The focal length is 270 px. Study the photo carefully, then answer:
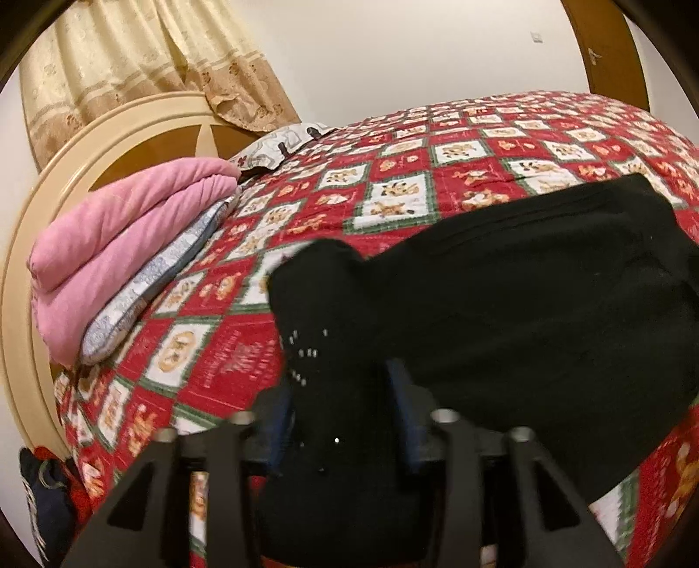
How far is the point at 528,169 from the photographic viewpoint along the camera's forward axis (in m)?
0.233

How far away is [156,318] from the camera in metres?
0.308

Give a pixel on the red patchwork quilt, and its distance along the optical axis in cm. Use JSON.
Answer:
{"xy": [393, 192], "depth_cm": 29.9}

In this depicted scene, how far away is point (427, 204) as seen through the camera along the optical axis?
0.813 feet

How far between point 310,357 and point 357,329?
27mm

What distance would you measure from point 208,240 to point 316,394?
0.492 m

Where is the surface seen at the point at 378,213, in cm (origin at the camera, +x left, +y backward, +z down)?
(-3.8, -27.0, -8.9)

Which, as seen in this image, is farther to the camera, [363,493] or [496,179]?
[496,179]

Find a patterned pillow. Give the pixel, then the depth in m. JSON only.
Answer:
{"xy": [129, 301], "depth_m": 0.319}

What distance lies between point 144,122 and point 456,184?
104.2cm

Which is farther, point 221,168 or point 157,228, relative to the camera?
point 221,168

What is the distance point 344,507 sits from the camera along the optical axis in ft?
0.230

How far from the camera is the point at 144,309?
1.179ft

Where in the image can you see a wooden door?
(603, 48)

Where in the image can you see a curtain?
(131, 57)

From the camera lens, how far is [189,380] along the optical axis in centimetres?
18.8

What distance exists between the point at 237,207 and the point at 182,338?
0.434m

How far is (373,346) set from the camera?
12.5 centimetres

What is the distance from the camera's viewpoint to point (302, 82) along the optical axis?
157.9 centimetres

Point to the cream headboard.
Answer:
(26, 245)

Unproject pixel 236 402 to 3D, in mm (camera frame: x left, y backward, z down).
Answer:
(69, -155, 67)

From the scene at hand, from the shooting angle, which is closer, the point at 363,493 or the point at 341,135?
the point at 363,493

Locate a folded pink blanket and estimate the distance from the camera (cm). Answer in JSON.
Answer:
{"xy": [122, 245], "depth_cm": 32.7}
